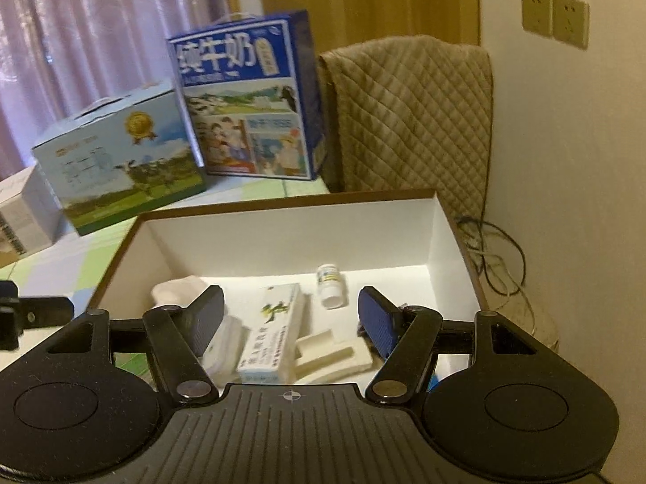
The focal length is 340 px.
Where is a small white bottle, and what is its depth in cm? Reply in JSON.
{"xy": [330, 285], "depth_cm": 36.5}
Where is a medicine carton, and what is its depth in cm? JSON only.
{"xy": [274, 333], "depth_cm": 30.3}
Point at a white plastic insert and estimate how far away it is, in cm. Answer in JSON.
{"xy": [333, 359], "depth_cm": 29.7}
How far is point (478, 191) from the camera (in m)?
0.783
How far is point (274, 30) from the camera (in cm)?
42.5
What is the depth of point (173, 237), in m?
0.393
